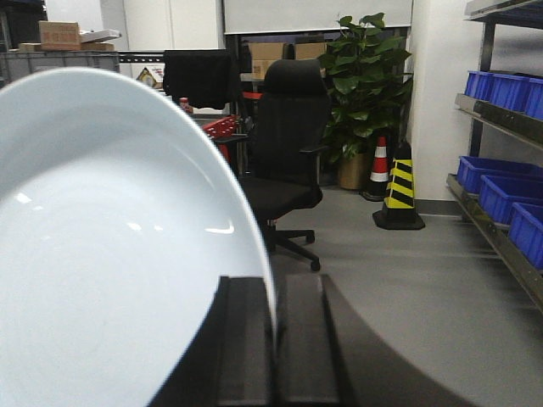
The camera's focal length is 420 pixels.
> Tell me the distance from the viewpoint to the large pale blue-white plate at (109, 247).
Roughly 166 millimetres from the viewpoint.
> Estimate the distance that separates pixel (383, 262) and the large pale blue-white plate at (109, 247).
Roughly 2367 millimetres.
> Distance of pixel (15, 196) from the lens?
It's roughly 178 millimetres from the lens.
